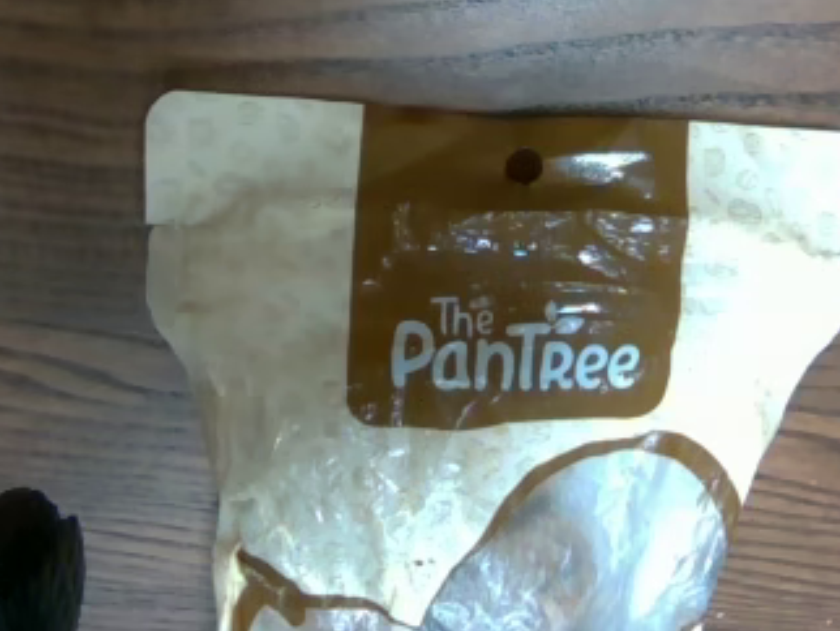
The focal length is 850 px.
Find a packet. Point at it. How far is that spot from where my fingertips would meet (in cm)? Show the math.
Where the fingertips would meet: at (462, 540), depth ≈ 9.5 cm
Packet: at (499, 314), depth ≈ 17.3 cm
Ahead = object depth - fingertip depth = 17.3 - 9.5 = 7.8 cm
Right of the fingertips ≈ 0.7 cm
Down from the fingertips ≈ -1.9 cm
Total distance = √(ahead² + right² + down²) = √(7.8² + 0.7² + (-1.9)²) = 8.1 cm
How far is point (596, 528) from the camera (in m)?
0.198
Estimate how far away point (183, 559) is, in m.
0.221
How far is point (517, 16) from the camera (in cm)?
18.2
